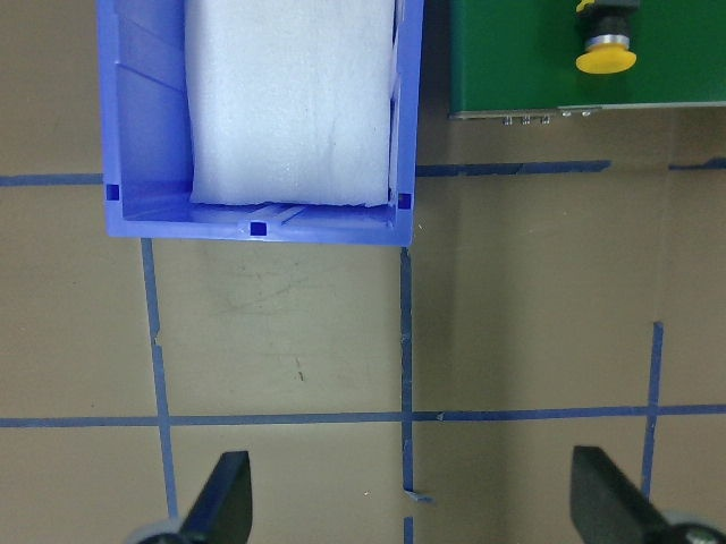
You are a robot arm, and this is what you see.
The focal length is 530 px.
* **sideways offset of the yellow-capped button located at (606, 57) from fingertips:** Right by 0.154 m
* **gripper advance to level with the yellow-capped button located at (606, 57):** 0.231 m
* **the yellow-capped button located at (606, 57) height off gripper centerline, wrist view:** Up by 0.185 m
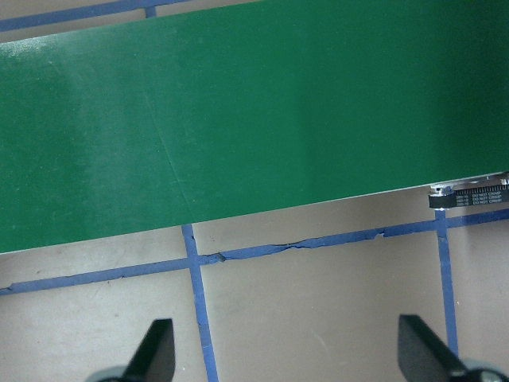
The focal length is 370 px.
* **sideways offset of the green conveyor belt located at (209, 114) from fingertips:** Left by 0.046 m
* **gripper advance to level with the green conveyor belt located at (209, 114):** 0.123 m
* **the green conveyor belt located at (209, 114) height off gripper centerline, wrist view:** Up by 0.101 m
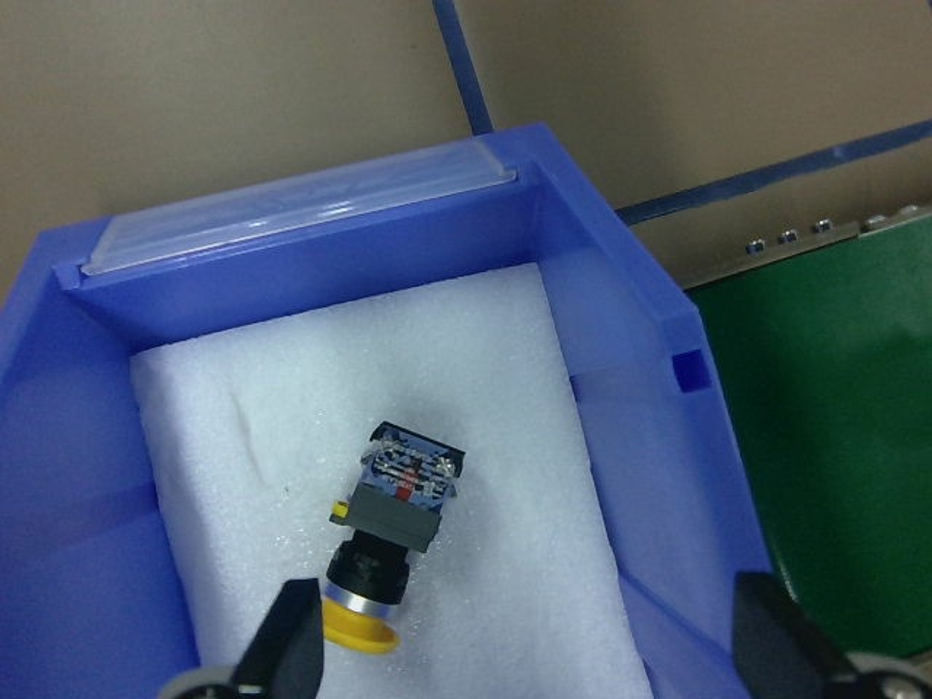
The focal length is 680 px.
* **sideways offset of the green conveyor belt located at (820, 335) from fingertips:** Right by 0.116 m
* **gripper advance to level with the green conveyor belt located at (820, 335):** 0.096 m
* **the green conveyor belt located at (820, 335) height off gripper centerline, wrist view:** Up by 0.053 m
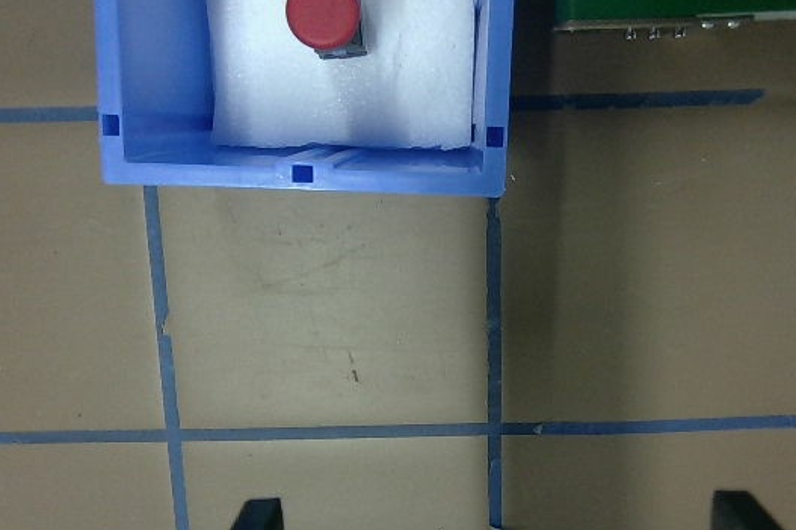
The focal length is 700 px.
* **sideways offset of the red cap located at (323, 2) from fingertips:** Left by 0.072 m
* **gripper advance to level with the red cap located at (323, 2):** 0.218 m
* **the red cap located at (323, 2) height off gripper centerline, wrist view:** Up by 0.167 m
